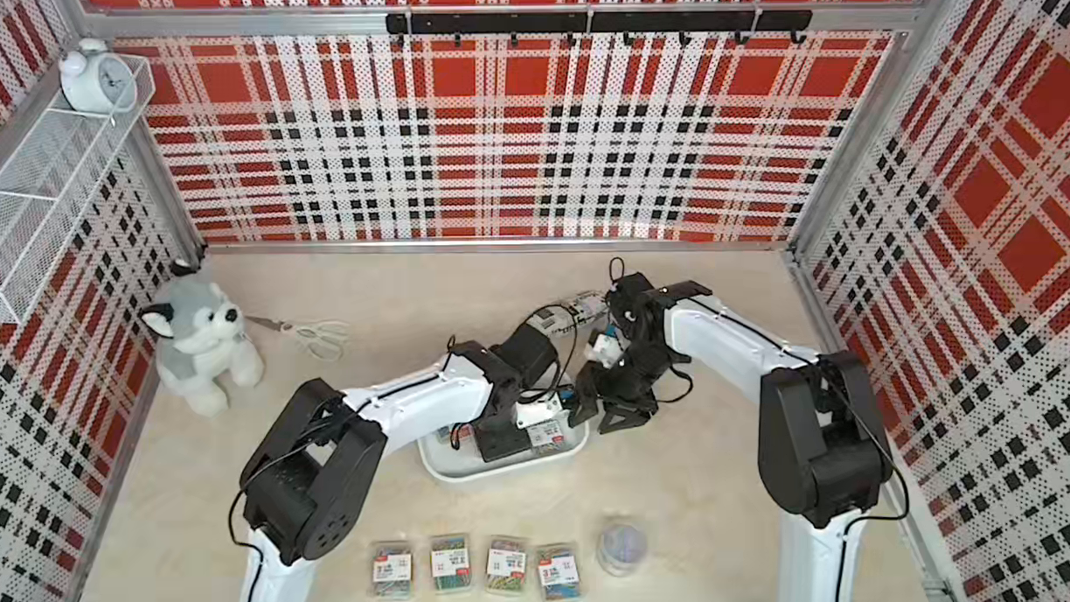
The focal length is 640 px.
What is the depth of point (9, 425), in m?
0.784
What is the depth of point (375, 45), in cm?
96.6
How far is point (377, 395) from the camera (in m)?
0.583
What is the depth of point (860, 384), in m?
0.558
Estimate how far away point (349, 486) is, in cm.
51.3
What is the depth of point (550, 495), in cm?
91.9
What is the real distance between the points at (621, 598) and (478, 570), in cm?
18.9
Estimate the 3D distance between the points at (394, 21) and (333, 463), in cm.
64.6
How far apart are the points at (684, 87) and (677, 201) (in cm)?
25.3
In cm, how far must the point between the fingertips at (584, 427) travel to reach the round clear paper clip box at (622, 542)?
16.7
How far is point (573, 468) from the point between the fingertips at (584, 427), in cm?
6.5
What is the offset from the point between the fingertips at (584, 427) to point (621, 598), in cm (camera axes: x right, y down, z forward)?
3.1, 20.3, -10.4
